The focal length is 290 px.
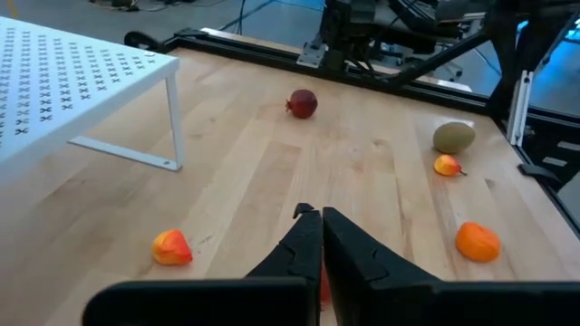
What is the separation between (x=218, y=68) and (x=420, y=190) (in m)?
0.463

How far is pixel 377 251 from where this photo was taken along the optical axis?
71mm

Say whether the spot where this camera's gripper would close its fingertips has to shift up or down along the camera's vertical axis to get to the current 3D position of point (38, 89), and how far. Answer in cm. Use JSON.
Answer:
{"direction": "up", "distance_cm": 7.3}

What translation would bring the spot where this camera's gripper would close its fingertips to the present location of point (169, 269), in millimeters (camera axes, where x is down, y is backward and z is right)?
(73, -151, -119)

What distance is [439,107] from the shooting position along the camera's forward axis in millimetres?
632

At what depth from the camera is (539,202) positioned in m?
0.418

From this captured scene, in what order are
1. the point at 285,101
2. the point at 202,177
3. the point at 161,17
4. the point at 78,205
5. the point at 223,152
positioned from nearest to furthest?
the point at 78,205 < the point at 202,177 < the point at 223,152 < the point at 285,101 < the point at 161,17

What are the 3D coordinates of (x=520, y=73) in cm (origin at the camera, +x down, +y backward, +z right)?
(-18.2, -57.0, 44.9)

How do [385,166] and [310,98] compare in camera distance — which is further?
[310,98]

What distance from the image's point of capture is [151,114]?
17.58 inches

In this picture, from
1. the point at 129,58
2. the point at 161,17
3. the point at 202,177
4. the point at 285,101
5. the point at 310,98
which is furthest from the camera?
the point at 161,17

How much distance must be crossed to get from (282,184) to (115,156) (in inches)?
8.29

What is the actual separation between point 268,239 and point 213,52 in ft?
1.733

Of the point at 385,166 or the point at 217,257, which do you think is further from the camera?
the point at 385,166

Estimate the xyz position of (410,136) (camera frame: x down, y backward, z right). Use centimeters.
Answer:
(-5.2, -51.2, 20.6)

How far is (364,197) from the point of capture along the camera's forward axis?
37.1 centimetres

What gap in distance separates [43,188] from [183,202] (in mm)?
146

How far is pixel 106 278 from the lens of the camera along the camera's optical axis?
0.805ft

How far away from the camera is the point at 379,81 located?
0.642m

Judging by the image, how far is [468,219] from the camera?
1.206 ft

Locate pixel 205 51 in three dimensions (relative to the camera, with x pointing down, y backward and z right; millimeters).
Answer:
(-266, -677, -201)

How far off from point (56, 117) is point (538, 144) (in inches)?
32.53

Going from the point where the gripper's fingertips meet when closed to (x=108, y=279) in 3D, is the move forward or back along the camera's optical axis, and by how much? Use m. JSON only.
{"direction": "forward", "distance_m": 0.135}

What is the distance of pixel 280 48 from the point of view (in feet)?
2.537

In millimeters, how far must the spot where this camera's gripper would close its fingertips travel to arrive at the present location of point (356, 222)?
241

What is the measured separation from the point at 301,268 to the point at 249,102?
48.4cm

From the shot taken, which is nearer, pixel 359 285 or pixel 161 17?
pixel 359 285
